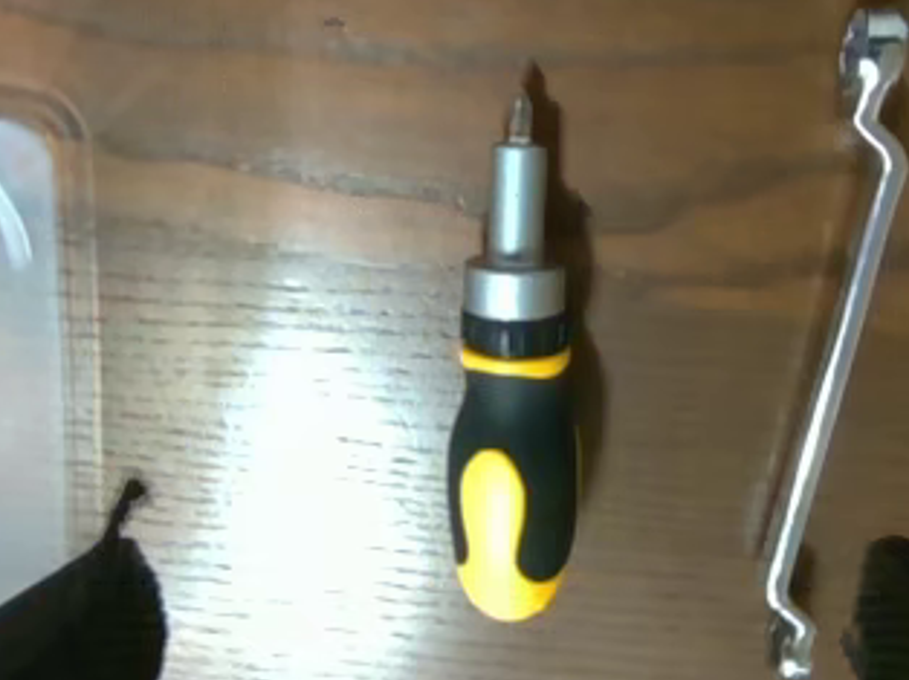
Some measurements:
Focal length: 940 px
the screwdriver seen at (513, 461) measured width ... 2.3 cm
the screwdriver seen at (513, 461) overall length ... 11.7 cm
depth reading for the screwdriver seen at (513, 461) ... 20.3 cm
